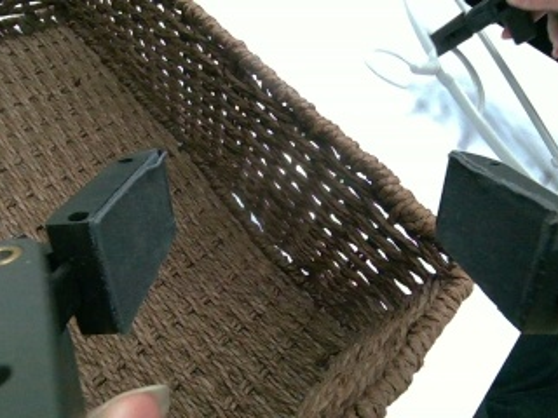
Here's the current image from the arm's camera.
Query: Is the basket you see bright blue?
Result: No, the basket is brown.
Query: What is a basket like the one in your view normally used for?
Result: It is normally used for holding and storing household items.
Query: Find the depth of the basket wall at (325, 218).
Result: about 0.200 meters
Query: Give me the range from the camera to pixel (292, 328).
Result: about 0.233 meters
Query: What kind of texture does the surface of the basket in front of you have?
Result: It has a woven texture made of interlaced, rope-like strands.
